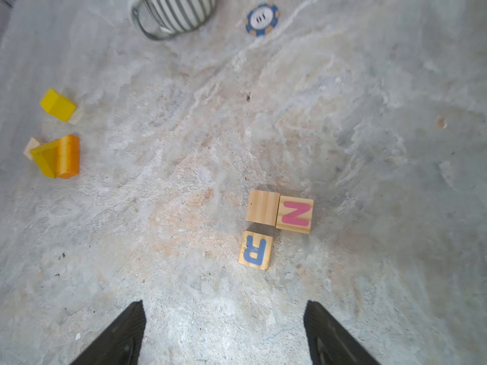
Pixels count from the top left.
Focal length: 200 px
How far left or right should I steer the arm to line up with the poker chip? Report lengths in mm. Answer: Lining my fingers up with the poker chip takes a sideways move of 50 millimeters right.
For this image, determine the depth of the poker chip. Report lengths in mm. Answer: Seen from the camera, the poker chip lies at a depth of 250 millimeters.
